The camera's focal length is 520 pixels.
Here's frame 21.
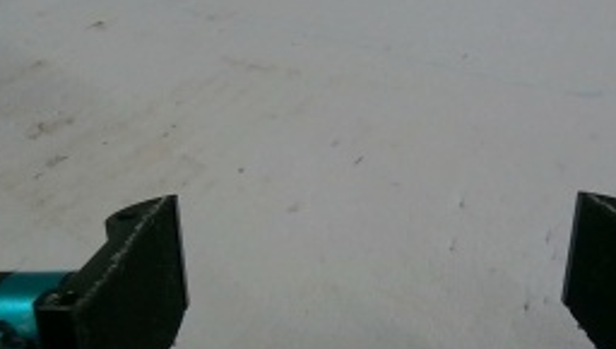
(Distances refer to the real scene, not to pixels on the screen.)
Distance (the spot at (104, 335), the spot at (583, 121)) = 18.6 cm
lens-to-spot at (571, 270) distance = 9.7 cm
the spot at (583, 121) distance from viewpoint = 19.5 cm
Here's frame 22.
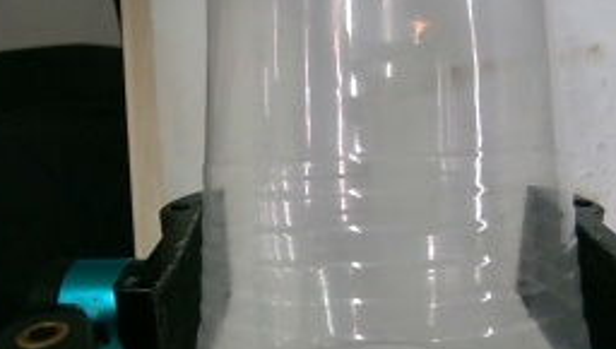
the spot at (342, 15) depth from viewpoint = 16.6 cm
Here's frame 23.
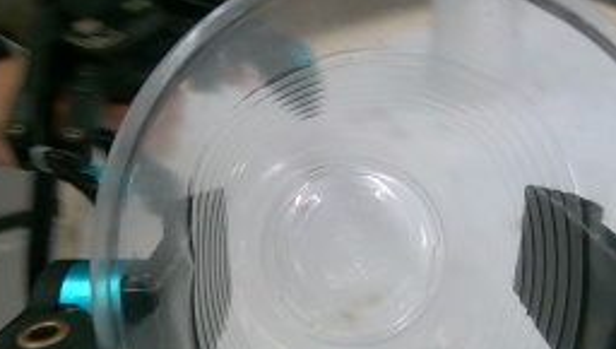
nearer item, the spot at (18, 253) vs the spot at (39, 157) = The spot at (39, 157)
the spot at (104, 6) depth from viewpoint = 25.3 cm
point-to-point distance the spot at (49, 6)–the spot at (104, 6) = 2.4 cm
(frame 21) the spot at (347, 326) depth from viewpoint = 14.1 cm
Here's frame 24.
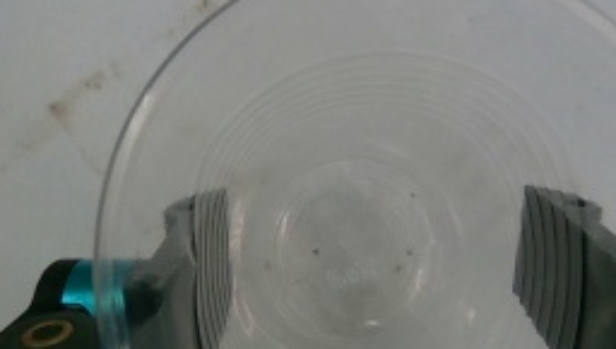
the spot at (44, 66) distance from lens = 20.5 cm
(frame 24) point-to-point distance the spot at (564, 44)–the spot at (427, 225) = 8.7 cm
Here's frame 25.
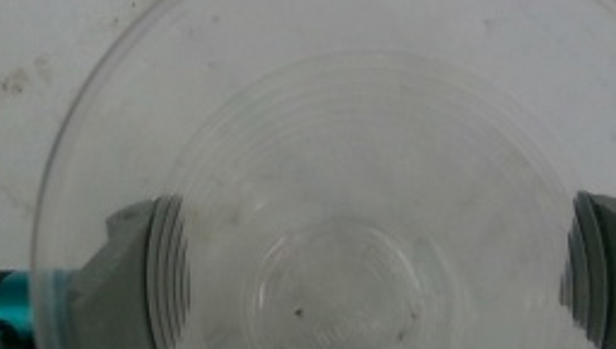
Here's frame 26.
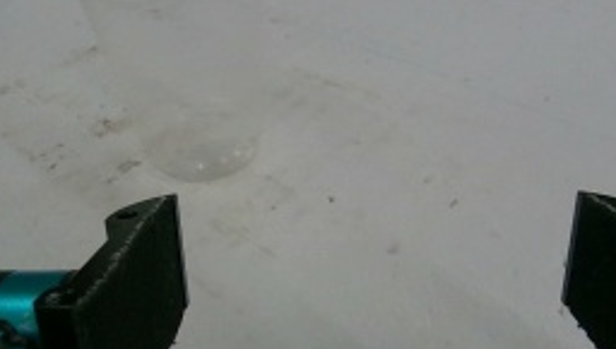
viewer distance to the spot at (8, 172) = 21.1 cm
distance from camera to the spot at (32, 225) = 18.8 cm
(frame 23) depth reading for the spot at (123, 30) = 26.0 cm
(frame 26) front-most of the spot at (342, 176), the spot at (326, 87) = The spot at (342, 176)
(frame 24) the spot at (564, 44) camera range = 19.2 cm
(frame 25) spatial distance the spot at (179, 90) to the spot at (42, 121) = 4.0 cm
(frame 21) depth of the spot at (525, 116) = 20.2 cm
